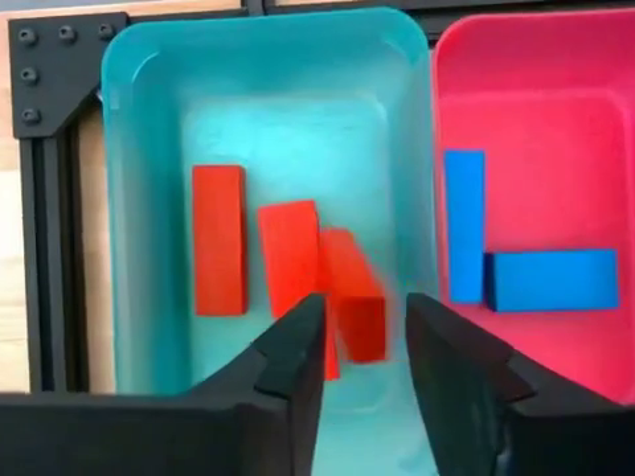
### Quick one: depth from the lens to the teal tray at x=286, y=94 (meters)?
0.226

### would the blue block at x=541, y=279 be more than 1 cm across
Yes.

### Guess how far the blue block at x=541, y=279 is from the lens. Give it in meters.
0.209

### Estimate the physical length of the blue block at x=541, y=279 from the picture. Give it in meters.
0.063

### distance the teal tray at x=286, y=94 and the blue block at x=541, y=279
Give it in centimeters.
16.0

